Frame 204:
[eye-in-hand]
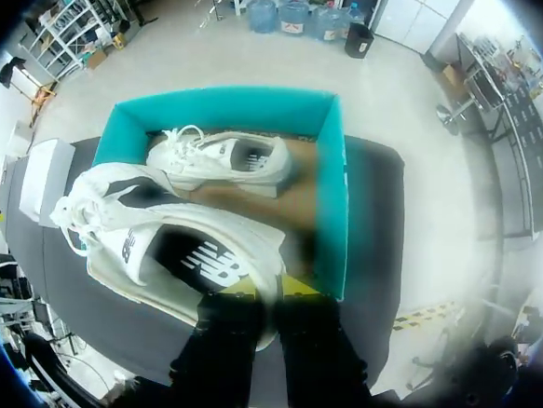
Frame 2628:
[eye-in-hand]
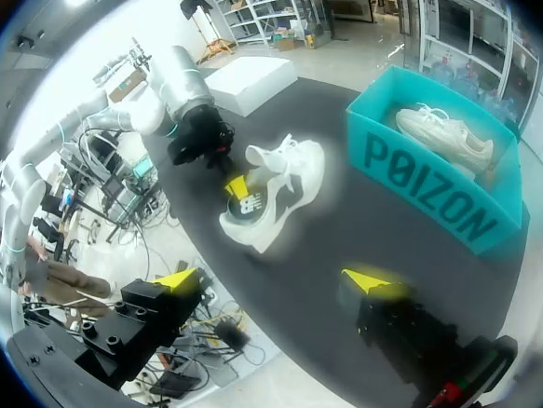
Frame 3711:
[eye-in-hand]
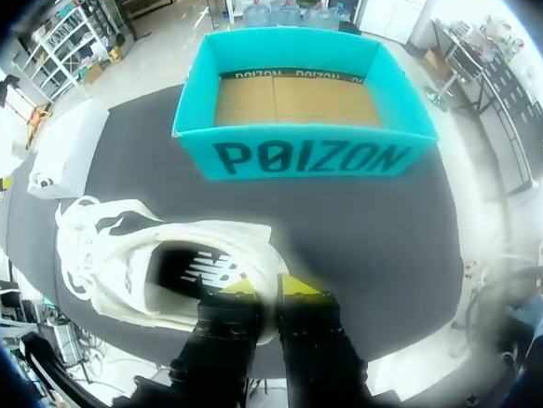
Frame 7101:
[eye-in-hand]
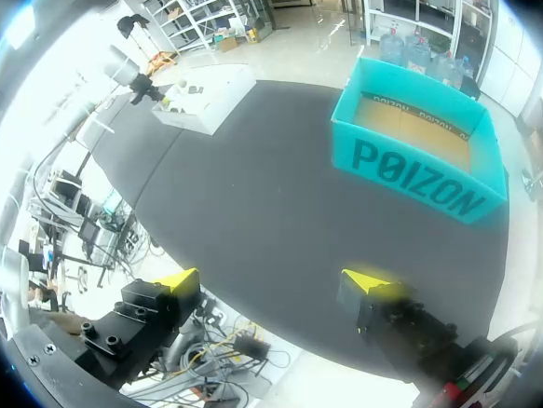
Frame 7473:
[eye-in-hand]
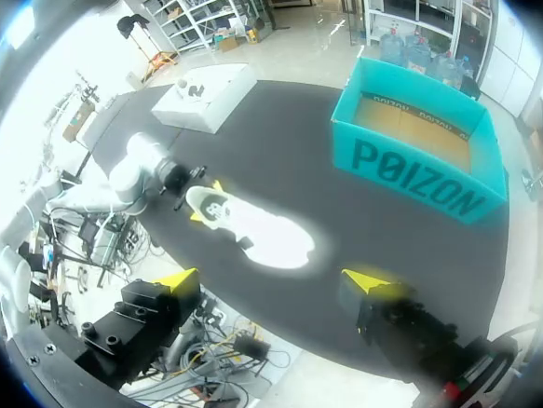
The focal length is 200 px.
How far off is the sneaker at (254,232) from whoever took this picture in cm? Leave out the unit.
37.8

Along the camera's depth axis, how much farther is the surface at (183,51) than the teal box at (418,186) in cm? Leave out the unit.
315.6

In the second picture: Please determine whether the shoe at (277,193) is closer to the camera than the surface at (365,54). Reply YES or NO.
YES

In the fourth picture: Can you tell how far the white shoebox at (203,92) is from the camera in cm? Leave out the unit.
68.1

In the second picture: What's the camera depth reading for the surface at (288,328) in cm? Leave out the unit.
32.2

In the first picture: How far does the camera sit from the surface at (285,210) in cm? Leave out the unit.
36.8

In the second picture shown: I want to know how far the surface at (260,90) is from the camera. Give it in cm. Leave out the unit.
61.8

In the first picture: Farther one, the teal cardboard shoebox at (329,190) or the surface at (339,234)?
teal cardboard shoebox at (329,190)

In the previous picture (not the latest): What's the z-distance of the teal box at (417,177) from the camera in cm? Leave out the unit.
30.4

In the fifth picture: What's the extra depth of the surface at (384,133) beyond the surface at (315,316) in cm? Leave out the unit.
9.0

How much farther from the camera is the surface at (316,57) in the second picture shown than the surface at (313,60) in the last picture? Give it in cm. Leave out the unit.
43.5

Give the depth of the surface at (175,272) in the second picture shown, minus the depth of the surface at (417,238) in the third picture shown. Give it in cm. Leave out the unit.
100.7

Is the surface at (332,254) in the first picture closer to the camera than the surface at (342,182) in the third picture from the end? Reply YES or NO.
YES

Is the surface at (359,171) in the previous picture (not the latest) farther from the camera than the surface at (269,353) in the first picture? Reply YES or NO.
YES

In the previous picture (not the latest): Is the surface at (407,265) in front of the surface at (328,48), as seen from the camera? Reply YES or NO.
YES

